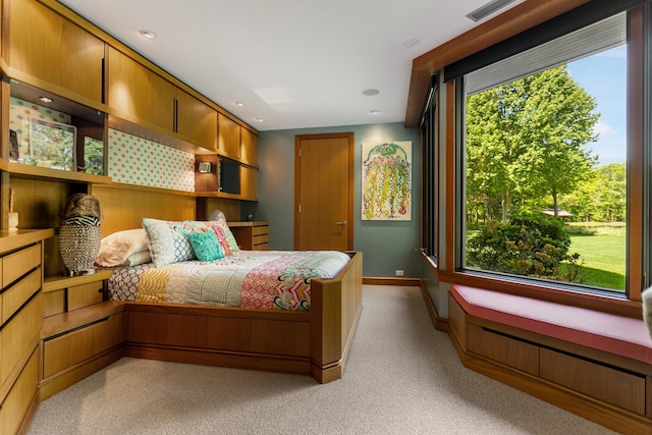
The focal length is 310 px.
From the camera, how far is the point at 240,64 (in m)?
2.95

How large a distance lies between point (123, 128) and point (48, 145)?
81cm

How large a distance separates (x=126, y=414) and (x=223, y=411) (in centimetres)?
50

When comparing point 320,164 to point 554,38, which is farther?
point 320,164

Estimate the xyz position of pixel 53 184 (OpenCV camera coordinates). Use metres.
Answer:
(-1.93, -0.23, 2.18)

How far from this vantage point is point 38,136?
6.57 feet

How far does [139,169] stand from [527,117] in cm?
357

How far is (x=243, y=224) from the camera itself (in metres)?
4.44

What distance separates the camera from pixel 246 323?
2.13 m

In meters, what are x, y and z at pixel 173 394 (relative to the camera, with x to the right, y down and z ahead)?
(-0.89, 1.04, 1.81)

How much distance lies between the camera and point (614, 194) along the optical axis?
78.1 inches

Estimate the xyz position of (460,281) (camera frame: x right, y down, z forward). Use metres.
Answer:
(1.17, 0.56, 2.68)

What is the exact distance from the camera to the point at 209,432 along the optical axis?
1491 millimetres

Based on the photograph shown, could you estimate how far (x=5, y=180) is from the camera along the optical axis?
1.74 metres

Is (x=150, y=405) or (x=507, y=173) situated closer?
(x=150, y=405)

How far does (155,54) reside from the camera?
2.74m

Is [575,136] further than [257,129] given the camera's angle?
No

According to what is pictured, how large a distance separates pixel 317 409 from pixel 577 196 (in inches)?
90.0

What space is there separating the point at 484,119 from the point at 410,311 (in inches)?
83.3

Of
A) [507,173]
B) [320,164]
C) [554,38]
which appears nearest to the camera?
[554,38]

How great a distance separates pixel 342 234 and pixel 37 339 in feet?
12.4

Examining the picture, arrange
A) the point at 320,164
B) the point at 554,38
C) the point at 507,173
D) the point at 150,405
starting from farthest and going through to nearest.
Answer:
the point at 320,164, the point at 507,173, the point at 554,38, the point at 150,405

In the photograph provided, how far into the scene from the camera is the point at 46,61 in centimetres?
197
